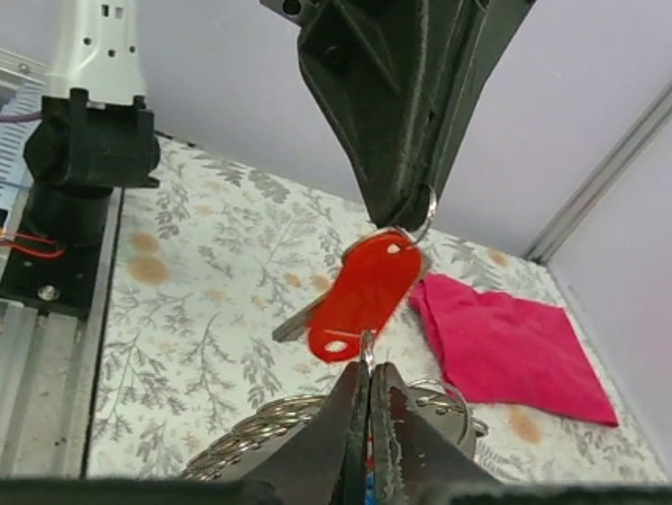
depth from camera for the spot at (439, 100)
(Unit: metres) 0.169
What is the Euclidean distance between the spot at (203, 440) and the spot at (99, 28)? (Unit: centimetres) 32.2
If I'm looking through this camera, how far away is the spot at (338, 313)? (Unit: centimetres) 16.1
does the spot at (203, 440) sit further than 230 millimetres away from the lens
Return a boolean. true
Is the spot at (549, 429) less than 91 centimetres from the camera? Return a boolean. true
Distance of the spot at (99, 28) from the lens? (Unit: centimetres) 47.5
